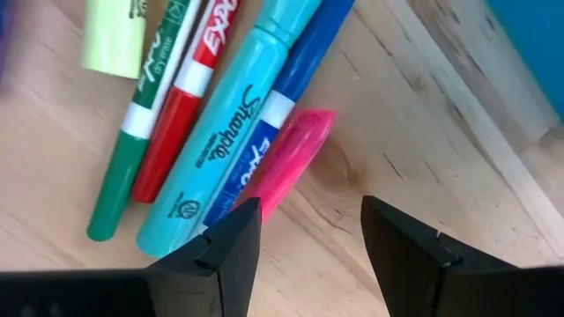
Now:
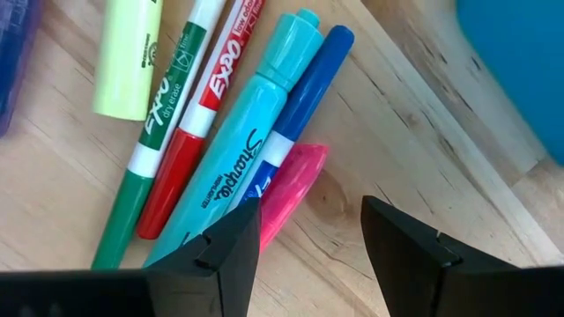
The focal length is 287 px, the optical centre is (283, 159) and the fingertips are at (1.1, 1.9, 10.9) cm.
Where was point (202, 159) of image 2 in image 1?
[198, 120]
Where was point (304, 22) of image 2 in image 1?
out of view
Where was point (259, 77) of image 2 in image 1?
[258, 31]
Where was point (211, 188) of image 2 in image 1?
[206, 147]
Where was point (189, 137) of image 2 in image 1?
[186, 96]
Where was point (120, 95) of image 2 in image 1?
[109, 48]
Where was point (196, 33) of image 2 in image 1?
out of view
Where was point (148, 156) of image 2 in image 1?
[142, 115]
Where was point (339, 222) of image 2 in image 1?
[342, 190]
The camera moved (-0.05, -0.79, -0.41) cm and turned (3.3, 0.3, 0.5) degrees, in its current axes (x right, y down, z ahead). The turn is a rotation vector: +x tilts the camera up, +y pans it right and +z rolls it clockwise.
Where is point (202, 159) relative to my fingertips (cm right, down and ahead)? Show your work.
Match in image 1: (198, 120)
Lens distortion: small
Corrected for the turn = (198, 120) rotated by (-3.3, -0.3, -0.5) degrees = (197, 137)
Disparity in y = 137 - 159 = -22 px
Pixels from centre = 137 - 159 = -22 px
Depth = (focal length * move down - pixels from centre * move ahead) / disparity = (287 * (-0.79) - (-22) * (-0.41)) / (-22) = (-226.73 - 9.02) / (-22) = -235.75 / (-22) = 10.7 cm
Right of the camera = (x - centre x) * depth / focal length = (202 - 283) * 10.7 / 287 = -3.0 cm
Down from the camera = (y - centre y) * depth / focal length = (159 - 159) * 10.7 / 287 = 0.0 cm
From the fingertips = (right, down, depth) - fingertips = (-3.0, 0.0, 10.7) - (1.1, 1.9, 10.9) = (-4.1, -1.9, -0.2) cm
If I closed now, would that point be between the fingertips? maybe
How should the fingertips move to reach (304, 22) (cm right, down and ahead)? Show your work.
Match in image 1: out of view, so can't triangulate
Estimated depth: about 9.7 cm
Right of the camera = (x - centre x) * depth / focal length = (304 - 283) * 9.7 / 287 = 0.7 cm
Down from the camera = (y - centre y) * depth / focal length = (22 - 159) * 9.7 / 287 = -4.6 cm
From the fingertips = (right, down, depth) - fingertips = (0.7, -4.6, 9.7) - (1.1, 1.9, 10.9) = (-0.4, -6.5, -1.2) cm
If I closed now, would that point be between the fingertips? no
